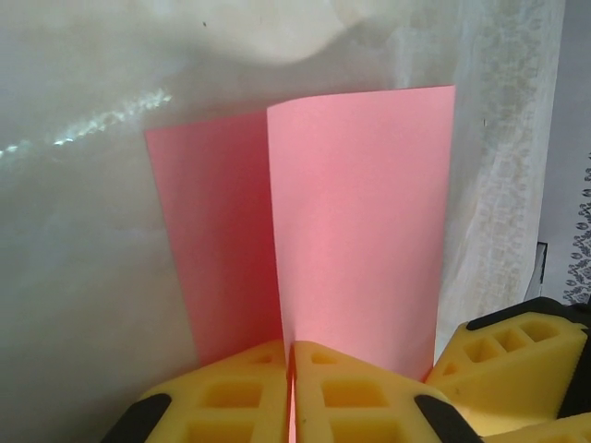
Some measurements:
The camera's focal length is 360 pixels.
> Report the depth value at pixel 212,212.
75 millimeters
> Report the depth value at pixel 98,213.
58 millimeters
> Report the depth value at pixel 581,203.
552 millimeters
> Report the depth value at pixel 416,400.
62 millimeters
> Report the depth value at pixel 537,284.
624 millimeters
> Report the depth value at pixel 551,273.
644 millimeters
